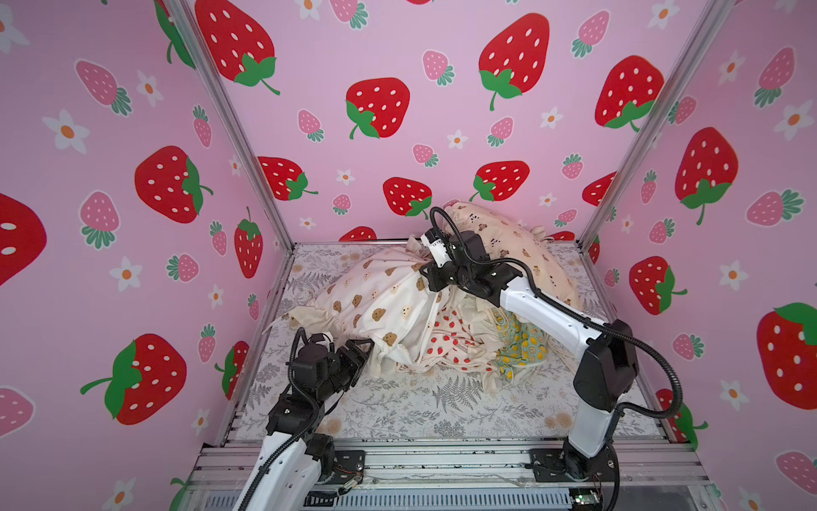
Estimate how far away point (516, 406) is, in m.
0.852
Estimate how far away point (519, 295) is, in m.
0.575
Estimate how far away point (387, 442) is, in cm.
82.2
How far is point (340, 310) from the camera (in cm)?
94.0
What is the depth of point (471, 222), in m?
1.028
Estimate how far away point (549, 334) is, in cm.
55.4
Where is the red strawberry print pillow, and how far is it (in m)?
(461, 337), 0.905 m
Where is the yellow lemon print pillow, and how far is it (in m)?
(522, 343), 0.881 m
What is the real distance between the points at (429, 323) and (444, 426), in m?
0.275
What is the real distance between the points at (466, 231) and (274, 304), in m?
0.777
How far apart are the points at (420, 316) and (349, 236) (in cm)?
59.2
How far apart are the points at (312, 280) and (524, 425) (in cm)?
83.1
